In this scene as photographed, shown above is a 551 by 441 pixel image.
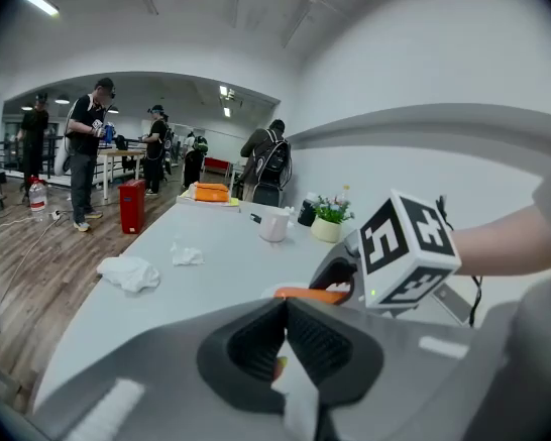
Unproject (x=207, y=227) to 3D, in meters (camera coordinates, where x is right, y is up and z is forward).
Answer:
(-0.199, -0.020, 0.424)

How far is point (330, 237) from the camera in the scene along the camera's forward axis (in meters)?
0.567

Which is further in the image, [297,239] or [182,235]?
[297,239]

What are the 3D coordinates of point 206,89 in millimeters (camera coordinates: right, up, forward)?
(-1966, 3704, 3309)

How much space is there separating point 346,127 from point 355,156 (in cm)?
29.4

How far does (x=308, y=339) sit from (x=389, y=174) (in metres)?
0.970

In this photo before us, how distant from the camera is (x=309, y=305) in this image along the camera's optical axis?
9.0cm

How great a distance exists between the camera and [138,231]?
1.347 meters

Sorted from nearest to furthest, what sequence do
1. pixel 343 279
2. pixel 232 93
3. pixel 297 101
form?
pixel 343 279
pixel 297 101
pixel 232 93

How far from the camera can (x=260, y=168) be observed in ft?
4.446

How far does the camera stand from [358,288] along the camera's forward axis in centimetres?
16.1

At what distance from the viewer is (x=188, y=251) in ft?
0.888

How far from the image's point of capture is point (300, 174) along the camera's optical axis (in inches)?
70.12

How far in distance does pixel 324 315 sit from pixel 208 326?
6.2 cm

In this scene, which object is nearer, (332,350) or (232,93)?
(332,350)

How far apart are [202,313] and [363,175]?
1.092 m

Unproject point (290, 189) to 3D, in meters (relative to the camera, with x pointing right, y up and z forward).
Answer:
(0.195, 0.419, 1.999)

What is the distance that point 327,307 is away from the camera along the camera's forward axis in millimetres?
85

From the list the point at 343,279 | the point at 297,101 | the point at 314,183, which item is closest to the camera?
the point at 343,279

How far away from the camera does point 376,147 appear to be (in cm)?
81.5

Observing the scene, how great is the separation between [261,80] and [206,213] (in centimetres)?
252.0

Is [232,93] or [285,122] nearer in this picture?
[285,122]

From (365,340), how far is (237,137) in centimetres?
502.0
